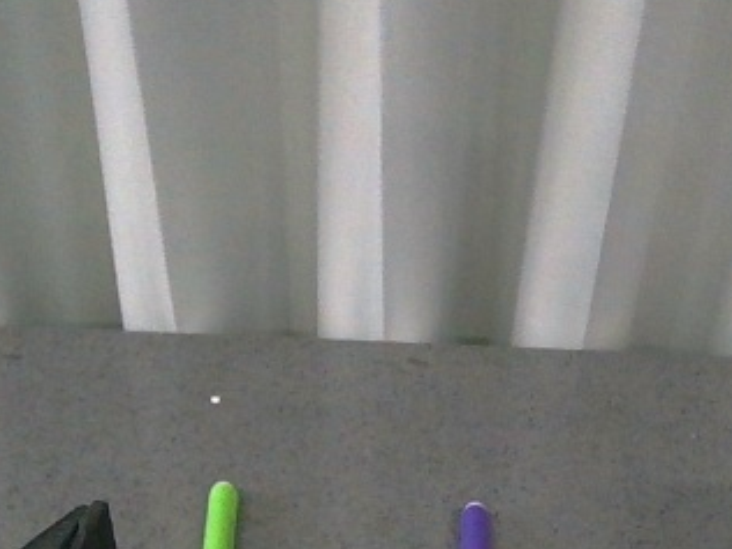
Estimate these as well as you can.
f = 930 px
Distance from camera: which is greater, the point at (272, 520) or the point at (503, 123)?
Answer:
The point at (503, 123)
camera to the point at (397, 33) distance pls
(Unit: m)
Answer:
Approximately 0.563 m
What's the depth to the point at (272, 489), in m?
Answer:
Approximately 0.523 m
